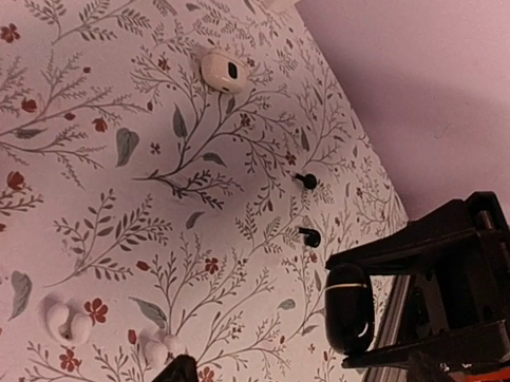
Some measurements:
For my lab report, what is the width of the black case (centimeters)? about 2.2 cm
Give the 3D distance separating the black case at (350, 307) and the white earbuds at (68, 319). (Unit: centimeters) about 15.9 cm
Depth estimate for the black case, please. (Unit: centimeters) about 15.3 cm
